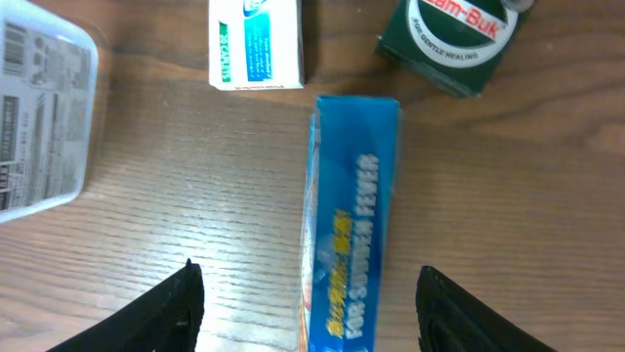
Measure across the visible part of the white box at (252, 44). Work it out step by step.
True span ≈ 4.9 cm
Opposite edges: (209, 44), (301, 44)
Span in the image = 301 - 209 = 92 px
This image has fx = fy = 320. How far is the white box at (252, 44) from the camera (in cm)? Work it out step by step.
Depth = focal length × true span / span in the image = 320 × 4.9 / 92 = 17.0 cm
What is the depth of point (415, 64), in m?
0.171
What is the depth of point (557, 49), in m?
0.184
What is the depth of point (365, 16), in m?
0.187
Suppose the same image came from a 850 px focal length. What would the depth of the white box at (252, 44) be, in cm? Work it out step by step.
Depth = focal length × true span / span in the image = 850 × 4.9 / 92 = 45.3 cm
